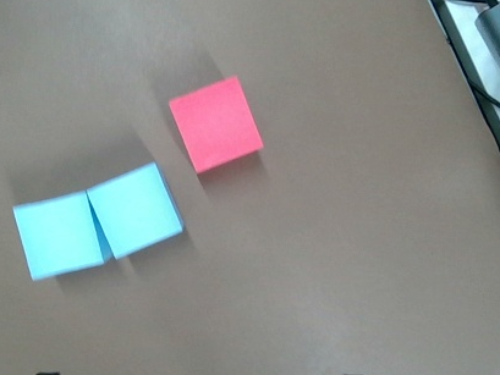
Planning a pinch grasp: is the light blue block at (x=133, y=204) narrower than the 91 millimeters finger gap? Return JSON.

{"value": true}

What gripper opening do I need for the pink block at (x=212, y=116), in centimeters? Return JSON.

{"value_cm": 5.9}

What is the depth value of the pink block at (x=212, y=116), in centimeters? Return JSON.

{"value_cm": 38.4}

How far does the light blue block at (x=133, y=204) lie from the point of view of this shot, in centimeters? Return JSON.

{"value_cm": 38.7}

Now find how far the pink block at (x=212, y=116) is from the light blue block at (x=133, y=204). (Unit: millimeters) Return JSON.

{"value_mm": 96}

